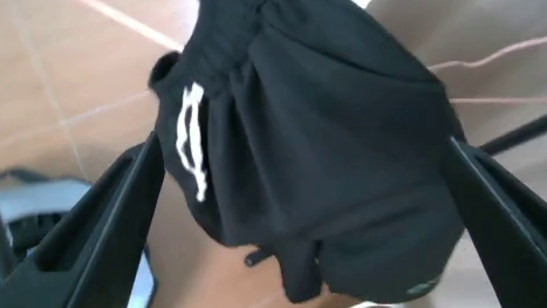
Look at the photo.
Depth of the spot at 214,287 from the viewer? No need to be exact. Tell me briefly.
The spot at 214,287 lies at roughly 1.2 m from the camera.

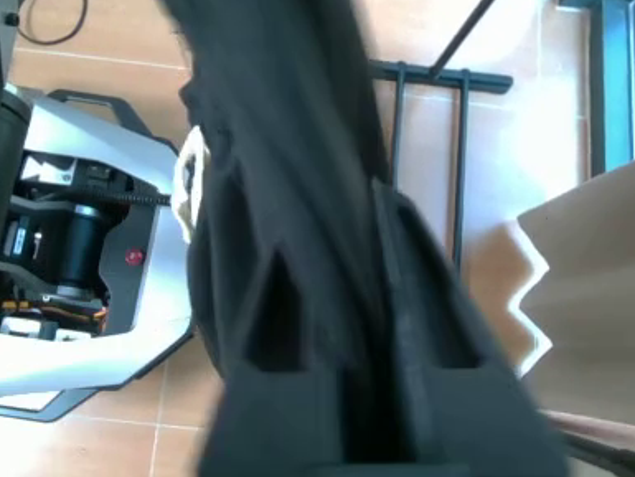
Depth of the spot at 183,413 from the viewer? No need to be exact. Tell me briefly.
The spot at 183,413 lies at roughly 1.2 m from the camera.

